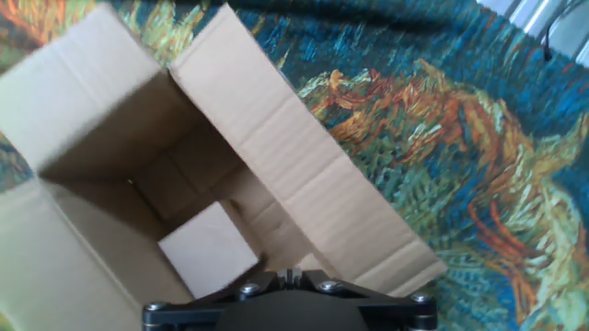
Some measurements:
- How far back from the lens is the point at (394, 256)? Measure in centimetres. Tell me briefly.
- The point at (394, 256) sits about 24.2 centimetres away.
- need distance the point at (192, 283) to the point at (410, 247)
Measure in centimetres. Tell me briefly.
- Straight line: 18.2 centimetres.
- Identify whichever of the point at (433, 156) and the point at (100, 188) lies farther from the camera. Tell me briefly.
- Probably the point at (433, 156).
- Does the point at (231, 28) fall at a range of less than 50 centimetres from the camera? True or false?
- true
- What depth would a depth sensor at the camera report for the point at (410, 247)? Measure in centimetres. Tell me briefly.
- Its depth is about 24.0 centimetres.
- Find the real distance, not the image one, between the point at (386, 249) and the point at (433, 156). Measure in centimetres. Tell me briefly.
- Best guess: 19.4 centimetres.
- depth from camera for the point at (192, 283)
Measure in centimetres. Tell me briefly.
- Looks like 33.3 centimetres.
